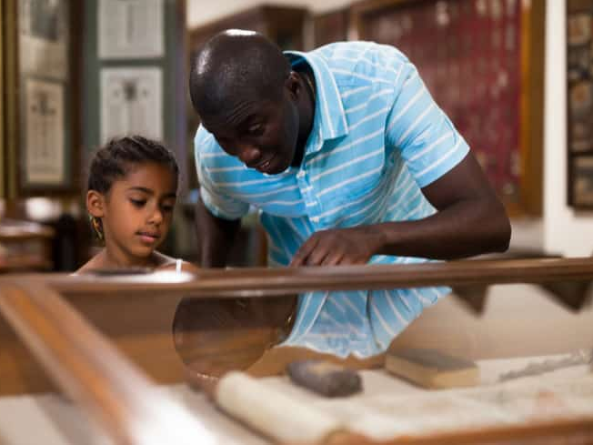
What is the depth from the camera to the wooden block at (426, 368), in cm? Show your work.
Edges: (383, 364), (479, 375)
Actual size parallel to the image plane ≈ 12.3 cm
Size in pixels = √((479 − 383)² + (375 − 364)²) = 97 px
Focal length ≈ 830 px
Depth = focal length × actual size ÷ size in pixels = 830 × 12.3 ÷ 97 = 105.2 cm
